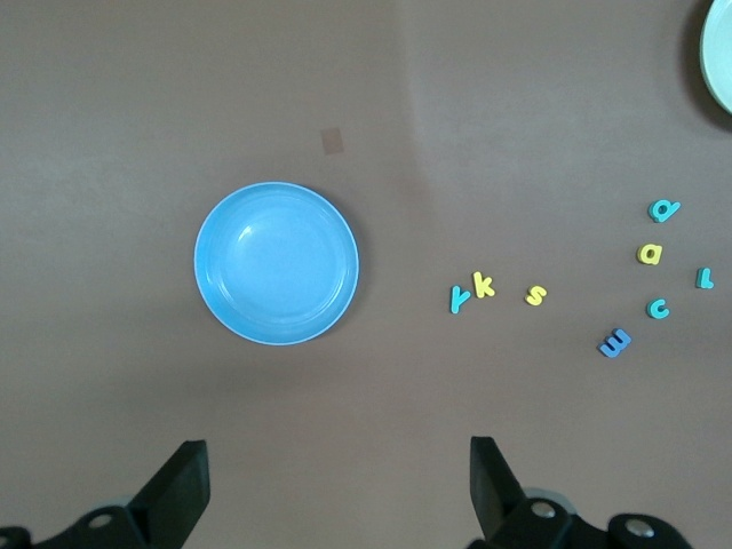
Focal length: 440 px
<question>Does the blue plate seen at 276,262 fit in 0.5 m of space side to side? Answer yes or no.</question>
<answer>yes</answer>
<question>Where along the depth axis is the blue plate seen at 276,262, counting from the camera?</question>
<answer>0.553 m</answer>
